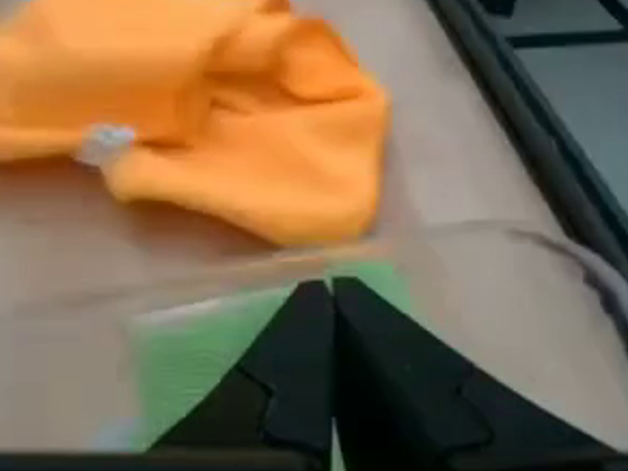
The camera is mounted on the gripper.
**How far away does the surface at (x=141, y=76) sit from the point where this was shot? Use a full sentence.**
The camera is separated from the surface at (x=141, y=76) by 32.8 centimetres.

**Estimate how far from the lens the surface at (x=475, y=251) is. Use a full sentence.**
The picture puts the surface at (x=475, y=251) at a depth of 32.3 centimetres.

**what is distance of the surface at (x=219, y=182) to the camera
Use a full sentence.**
Relative to the camera, the surface at (x=219, y=182) sits at a depth of 31.3 centimetres.

